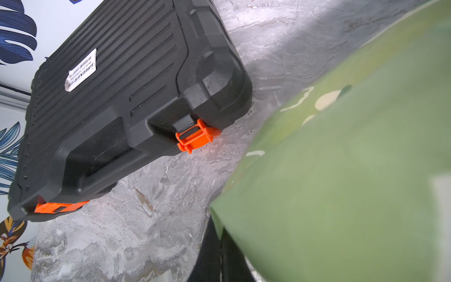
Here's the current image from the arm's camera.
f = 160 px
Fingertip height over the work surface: 7.5 cm
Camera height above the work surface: 17.1 cm
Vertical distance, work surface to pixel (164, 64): 7.6 cm
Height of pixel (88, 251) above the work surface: 0.0 cm
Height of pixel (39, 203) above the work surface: 6.6 cm
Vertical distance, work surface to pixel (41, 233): 0.0 cm
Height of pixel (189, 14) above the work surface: 7.7 cm
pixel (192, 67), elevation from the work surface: 7.8 cm
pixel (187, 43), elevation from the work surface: 7.7 cm
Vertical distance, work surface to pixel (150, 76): 7.7 cm
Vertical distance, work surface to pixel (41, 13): 10.4 cm
